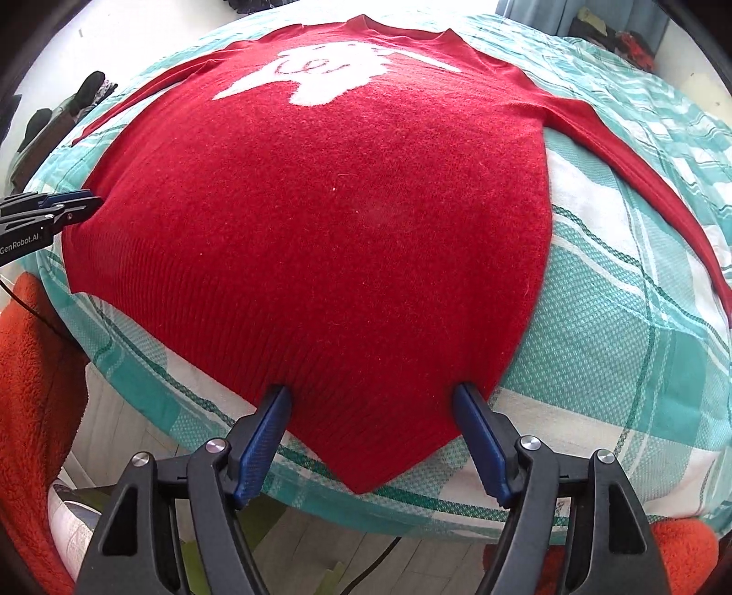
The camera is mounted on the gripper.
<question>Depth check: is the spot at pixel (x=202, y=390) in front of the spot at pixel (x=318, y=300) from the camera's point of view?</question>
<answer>no</answer>
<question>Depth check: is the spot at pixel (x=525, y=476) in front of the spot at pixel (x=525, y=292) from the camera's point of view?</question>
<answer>yes</answer>
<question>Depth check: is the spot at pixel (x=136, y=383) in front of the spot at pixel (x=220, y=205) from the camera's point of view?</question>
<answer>no</answer>
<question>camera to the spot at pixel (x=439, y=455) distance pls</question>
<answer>~0.105 m</answer>
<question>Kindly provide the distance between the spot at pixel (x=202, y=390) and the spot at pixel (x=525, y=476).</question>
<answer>~0.144 m</answer>
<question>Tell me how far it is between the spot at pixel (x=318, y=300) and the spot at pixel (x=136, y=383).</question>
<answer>~0.160 m</answer>
